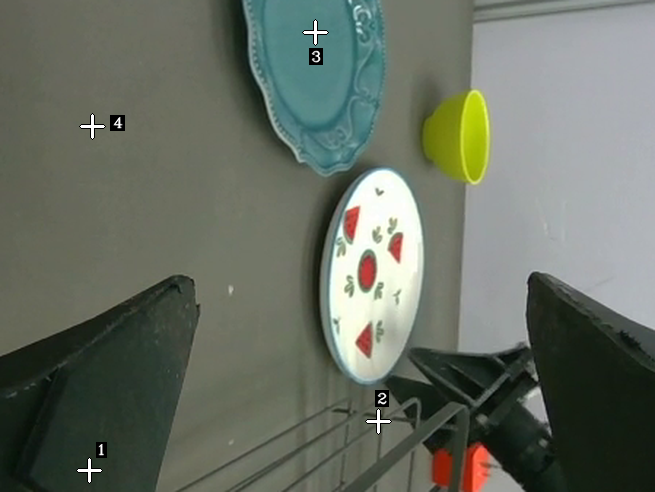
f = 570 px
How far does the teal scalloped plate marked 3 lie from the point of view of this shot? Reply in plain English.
Roughly 446 millimeters.
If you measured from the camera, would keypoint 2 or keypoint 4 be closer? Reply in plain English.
Keypoint 4.
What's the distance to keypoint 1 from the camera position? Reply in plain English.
Around 97 millimeters.
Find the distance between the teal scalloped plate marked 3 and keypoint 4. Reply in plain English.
~219 millimeters
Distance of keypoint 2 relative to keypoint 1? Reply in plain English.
~544 millimeters
